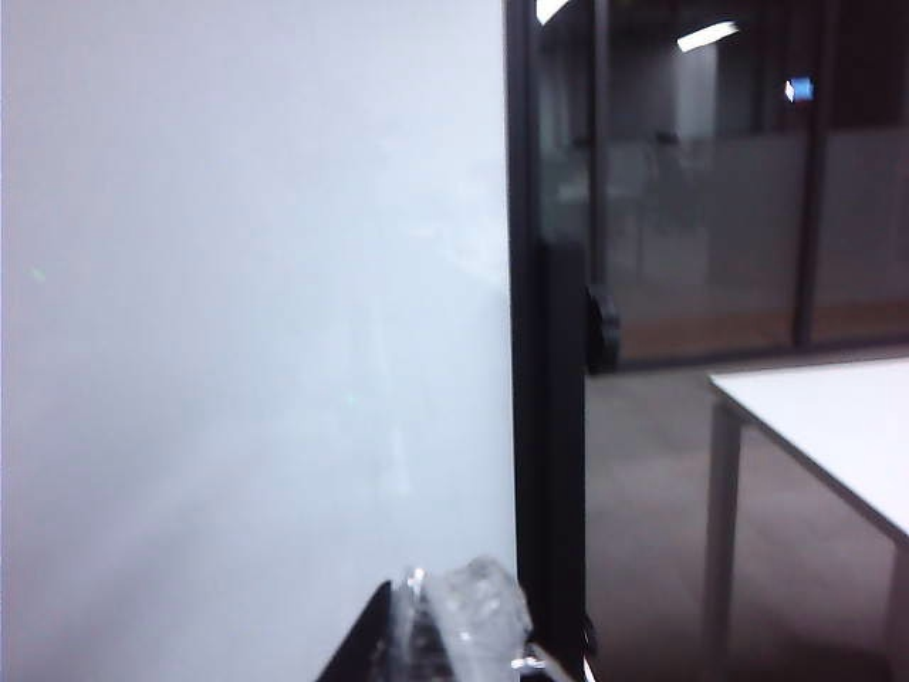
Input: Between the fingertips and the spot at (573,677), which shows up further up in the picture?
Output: the fingertips
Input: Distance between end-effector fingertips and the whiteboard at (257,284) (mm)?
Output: 247 mm
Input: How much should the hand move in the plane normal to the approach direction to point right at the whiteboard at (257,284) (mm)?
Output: left: 96 mm and down: 61 mm
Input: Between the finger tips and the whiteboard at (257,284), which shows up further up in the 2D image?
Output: the whiteboard at (257,284)
